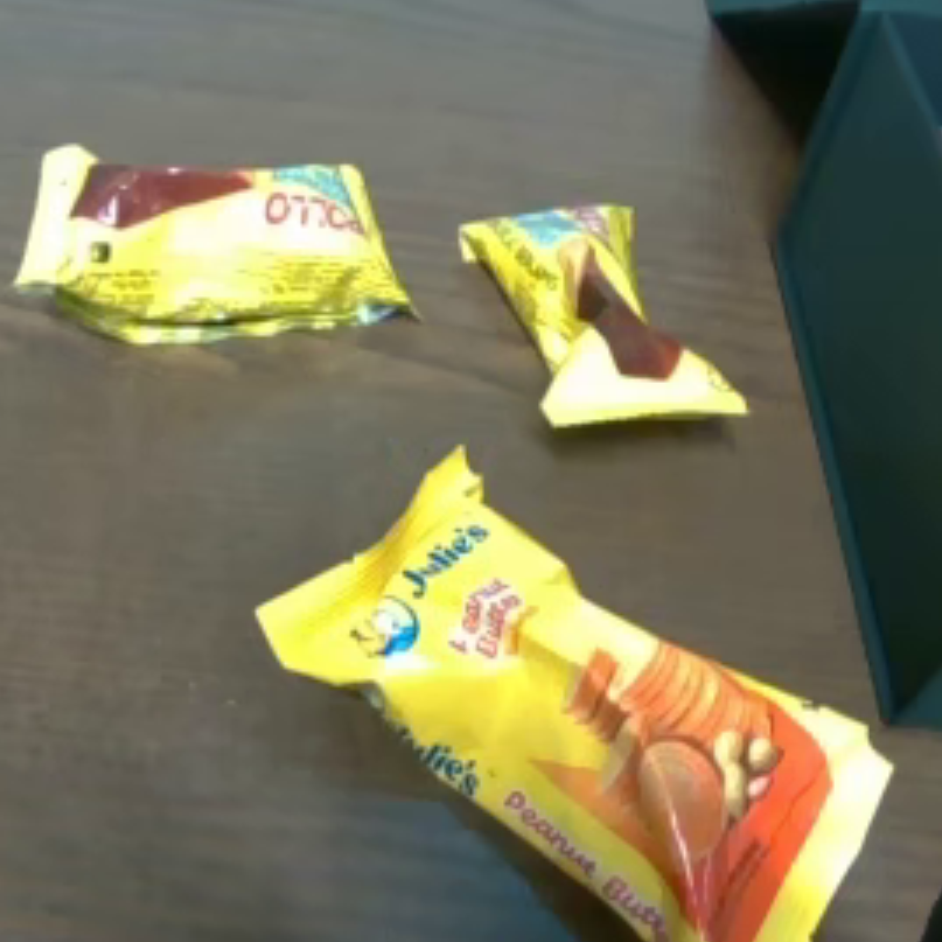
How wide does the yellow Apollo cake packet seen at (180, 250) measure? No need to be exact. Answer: around 5 centimeters
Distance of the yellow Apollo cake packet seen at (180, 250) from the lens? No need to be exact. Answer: around 30 centimeters
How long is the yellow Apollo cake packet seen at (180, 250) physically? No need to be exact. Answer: around 10 centimeters
